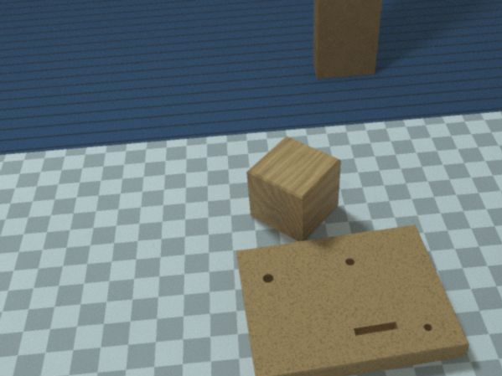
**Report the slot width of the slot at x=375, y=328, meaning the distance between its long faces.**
0.4 cm

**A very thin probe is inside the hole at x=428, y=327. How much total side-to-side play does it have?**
0.4 cm

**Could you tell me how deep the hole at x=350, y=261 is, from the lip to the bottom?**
0.6 cm

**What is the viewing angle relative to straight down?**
46°

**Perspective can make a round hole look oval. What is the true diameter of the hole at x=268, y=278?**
0.6 cm

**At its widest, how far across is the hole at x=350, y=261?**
0.5 cm

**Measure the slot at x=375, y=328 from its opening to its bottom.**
0.6 cm

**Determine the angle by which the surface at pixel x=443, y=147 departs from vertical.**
90°

